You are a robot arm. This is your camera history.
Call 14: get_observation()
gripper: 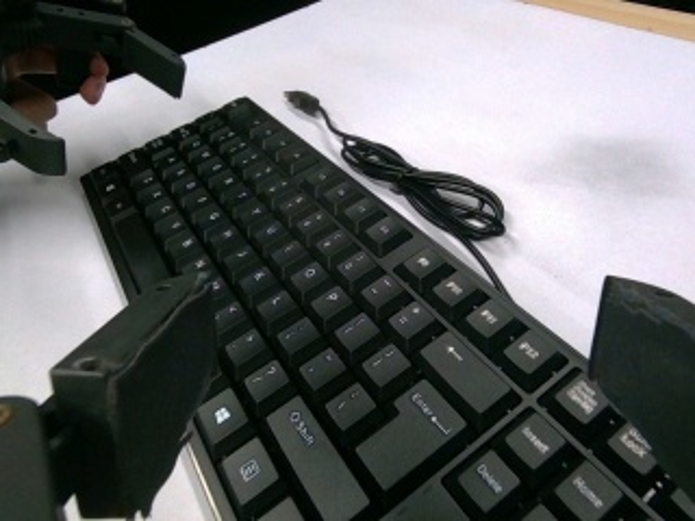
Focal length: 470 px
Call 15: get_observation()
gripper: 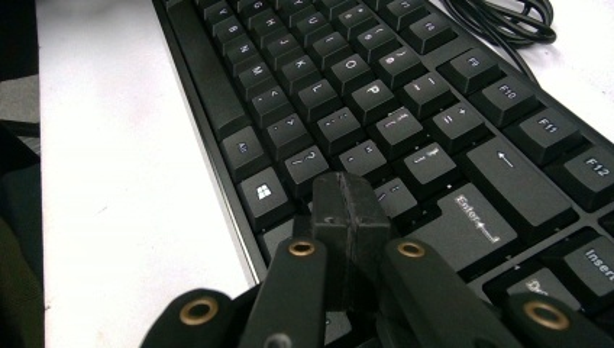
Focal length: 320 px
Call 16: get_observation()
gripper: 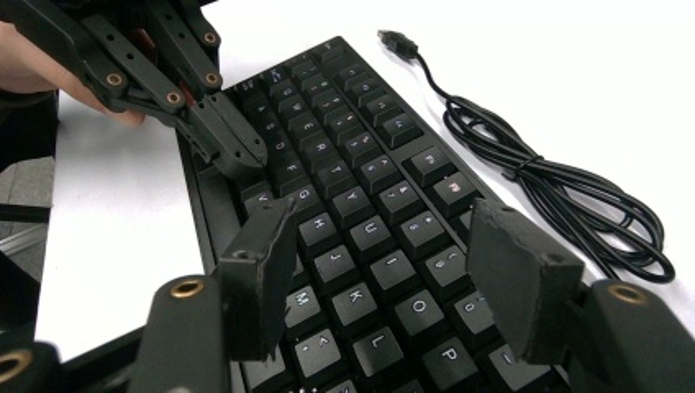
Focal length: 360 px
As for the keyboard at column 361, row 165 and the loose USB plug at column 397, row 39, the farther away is the loose USB plug.
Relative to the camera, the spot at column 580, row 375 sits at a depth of 6.2 centimeters.
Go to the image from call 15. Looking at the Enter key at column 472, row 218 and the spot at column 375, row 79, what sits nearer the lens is the Enter key at column 472, row 218.
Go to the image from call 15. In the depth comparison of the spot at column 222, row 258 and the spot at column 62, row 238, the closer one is the spot at column 222, row 258.
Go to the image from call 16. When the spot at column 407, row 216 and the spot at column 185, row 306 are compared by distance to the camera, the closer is the spot at column 185, row 306.
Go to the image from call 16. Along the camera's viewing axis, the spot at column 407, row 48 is 24.0 centimeters out.
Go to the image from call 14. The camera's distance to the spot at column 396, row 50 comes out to 40.3 centimeters.
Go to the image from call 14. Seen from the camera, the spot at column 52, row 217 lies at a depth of 31.5 centimeters.
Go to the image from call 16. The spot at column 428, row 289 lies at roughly 13.6 centimeters from the camera.
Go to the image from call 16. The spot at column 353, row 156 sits 17.7 centimeters from the camera.
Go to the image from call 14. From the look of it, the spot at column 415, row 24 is 43.7 centimeters from the camera.
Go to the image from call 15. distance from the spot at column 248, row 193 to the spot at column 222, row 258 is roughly 3.1 centimeters
